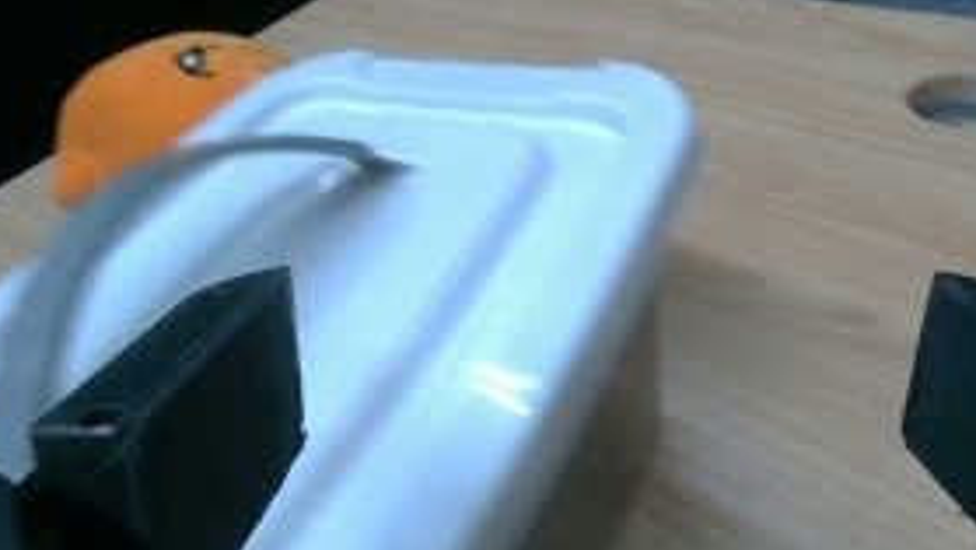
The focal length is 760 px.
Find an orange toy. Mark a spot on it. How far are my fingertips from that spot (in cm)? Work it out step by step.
Where the fingertips would meet: at (587, 320), depth ≈ 11.2 cm
Orange toy: at (166, 82), depth ≈ 40.4 cm
Ahead = object depth - fingertip depth = 40.4 - 11.2 = 29.2 cm
Right of the fingertips ≈ -20.1 cm
Down from the fingertips ≈ -11.0 cm
Straight-line distance = √(ahead² + right² + down²) = √(29.2² + (-20.1)² + (-11.0)²) = 37.1 cm
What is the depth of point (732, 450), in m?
0.276
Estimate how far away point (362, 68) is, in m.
0.262
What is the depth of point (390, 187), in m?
0.216
